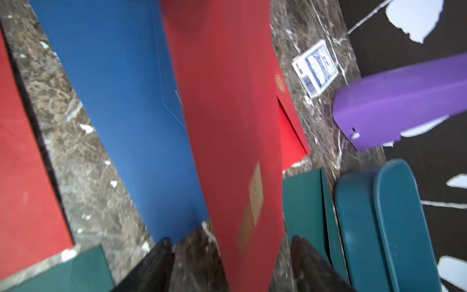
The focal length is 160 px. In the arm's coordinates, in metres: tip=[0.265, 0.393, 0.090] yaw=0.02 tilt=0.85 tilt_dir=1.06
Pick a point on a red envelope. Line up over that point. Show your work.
Red envelope: at (42, 220)
Going straight down, the gripper lands at: (193, 223)
Gap right in the image: about -0.104 m
Gap up in the image: about 0.009 m
Image right, in the arm's axes = (cos(yaw), sin(yaw)) = (cos(0.02), sin(0.02)) = (1.000, 0.020)
Image up, in the arm's axes = (-sin(yaw), cos(yaw)) = (-0.020, 1.000)
Move = gap right * image right + gap up * image up = -0.104 * (1.000, 0.020) + 0.009 * (-0.020, 1.000) = (-0.104, 0.007) m
Goal = tip + move = (0.265, 0.393) + (-0.104, 0.007) = (0.161, 0.400) m
Length of the move = sqrt((-0.104)^2 + 0.007^2) = 0.104 m
Lined up to begin with (within 0.02 m)? 0.104 >= 0.02, so no
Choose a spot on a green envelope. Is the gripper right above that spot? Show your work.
Green envelope: at (81, 275)
Going straight down, the gripper lands at: (193, 223)
Gap right in the image: about -0.079 m
Gap up in the image: about -0.026 m
Image right, in the arm's axes = (cos(yaw), sin(yaw)) = (cos(0.02), sin(0.02)) = (1.000, 0.020)
Image up, in the arm's axes = (-sin(yaw), cos(yaw)) = (-0.020, 1.000)
Move = gap right * image right + gap up * image up = -0.079 * (1.000, 0.020) + (-0.026) * (-0.020, 1.000) = (-0.078, -0.028) m
Goal = tip + move = (0.265, 0.393) + (-0.078, -0.028) = (0.187, 0.365) m
Length of the move = sqrt((-0.078)^2 + (-0.028)^2) = 0.083 m
Lined up (within 0.02 m)? 0.083 >= 0.02, so no
